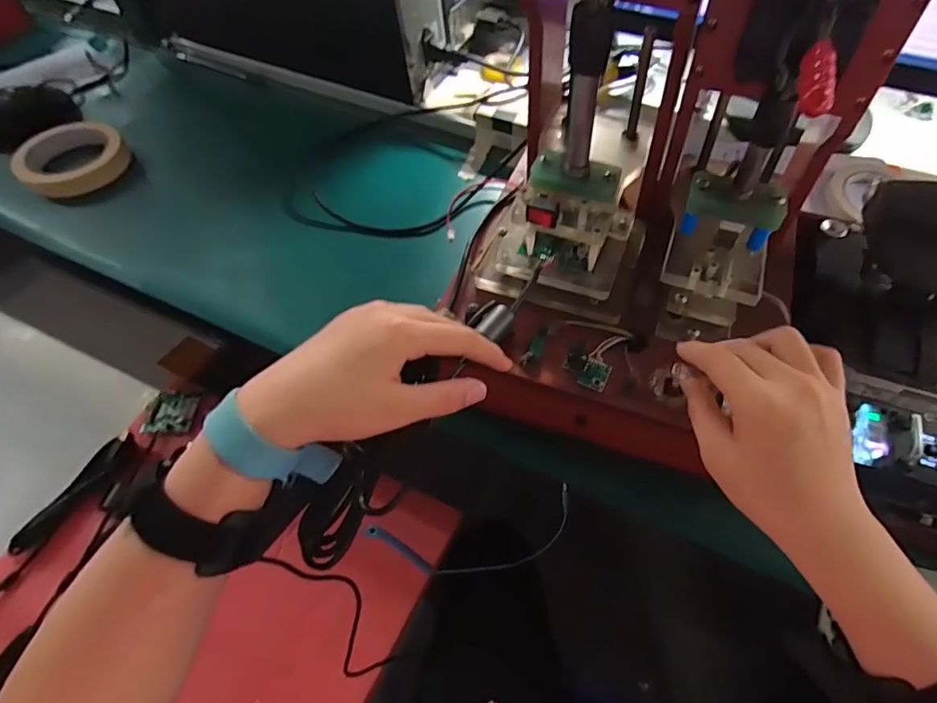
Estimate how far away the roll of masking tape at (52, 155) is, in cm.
56.7
